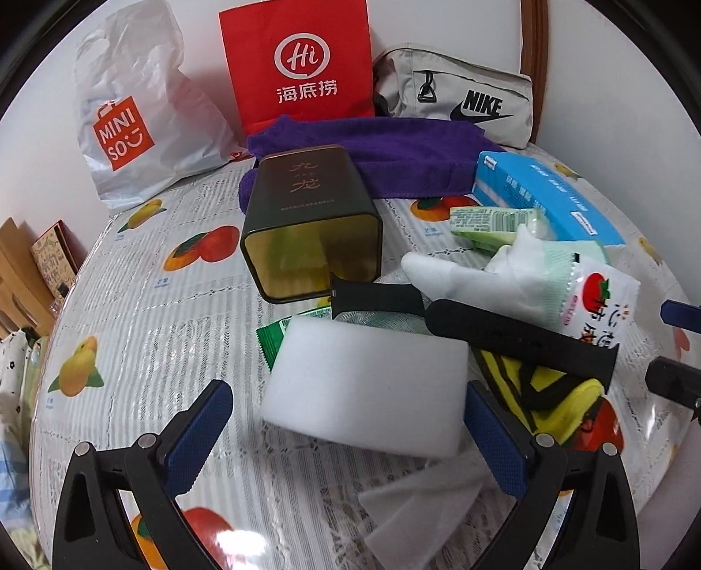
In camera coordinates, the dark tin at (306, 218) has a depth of 14.0 centimeters.
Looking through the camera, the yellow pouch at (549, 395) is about 10.7 centimeters away.
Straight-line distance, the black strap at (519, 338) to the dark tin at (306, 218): 13.3 centimeters.
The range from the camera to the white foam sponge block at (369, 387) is 9.8 centimeters.
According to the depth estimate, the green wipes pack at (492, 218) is 16.0 centimeters from the camera.
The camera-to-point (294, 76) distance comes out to 32.6 centimeters.
